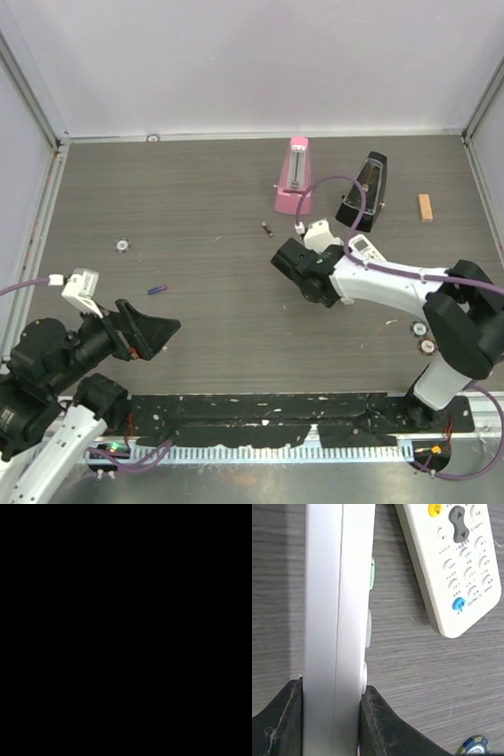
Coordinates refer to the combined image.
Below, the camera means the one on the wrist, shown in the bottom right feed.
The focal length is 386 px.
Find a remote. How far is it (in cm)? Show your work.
Pixel: (331, 613)
Endpoints: (305, 624), (367, 625)
Size in pixels = sqrt((367 - 305)^2 + (625 - 624)^2) = 62 px
Physical size: about 1.8 cm
Distance = focal length * physical size / size in pixels = 386 * 1.8 / 62 = 11.2 cm
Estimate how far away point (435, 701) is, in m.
0.255
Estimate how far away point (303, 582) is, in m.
0.180
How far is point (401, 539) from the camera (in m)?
0.204
